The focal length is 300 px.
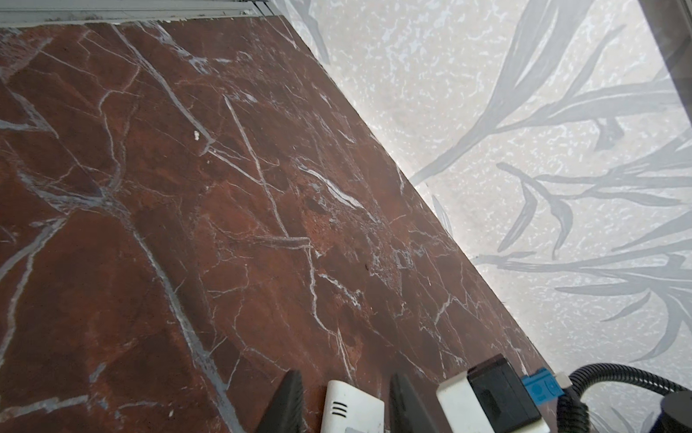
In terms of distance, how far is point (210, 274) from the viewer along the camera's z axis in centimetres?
20.0

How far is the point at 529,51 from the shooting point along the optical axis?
41.9 cm

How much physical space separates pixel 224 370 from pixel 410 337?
208 mm

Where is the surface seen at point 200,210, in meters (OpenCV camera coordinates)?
(-0.105, -0.004, 0.216)

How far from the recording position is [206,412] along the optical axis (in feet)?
0.540

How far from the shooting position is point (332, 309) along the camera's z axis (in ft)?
0.862

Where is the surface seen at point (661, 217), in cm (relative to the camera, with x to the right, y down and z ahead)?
(50.6, 0.2, 46.8)

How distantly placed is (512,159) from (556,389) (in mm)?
411

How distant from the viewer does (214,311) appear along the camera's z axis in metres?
0.192

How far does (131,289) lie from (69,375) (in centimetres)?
4.3

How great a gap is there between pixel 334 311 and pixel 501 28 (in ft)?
1.395

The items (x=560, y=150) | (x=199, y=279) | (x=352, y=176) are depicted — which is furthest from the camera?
(x=560, y=150)

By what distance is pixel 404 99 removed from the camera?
0.500 m

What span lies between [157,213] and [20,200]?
6.0 centimetres

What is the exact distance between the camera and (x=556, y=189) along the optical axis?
0.495 metres

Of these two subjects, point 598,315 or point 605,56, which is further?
point 598,315

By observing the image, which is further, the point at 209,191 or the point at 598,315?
the point at 598,315

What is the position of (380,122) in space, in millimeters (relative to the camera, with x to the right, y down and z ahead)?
(61, -155, 528)

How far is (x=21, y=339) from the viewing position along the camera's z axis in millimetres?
130

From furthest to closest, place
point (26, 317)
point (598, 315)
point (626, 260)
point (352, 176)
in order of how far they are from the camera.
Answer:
point (598, 315) → point (626, 260) → point (352, 176) → point (26, 317)

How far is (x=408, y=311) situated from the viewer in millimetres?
346

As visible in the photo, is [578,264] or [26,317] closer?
[26,317]

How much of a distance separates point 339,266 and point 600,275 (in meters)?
0.544
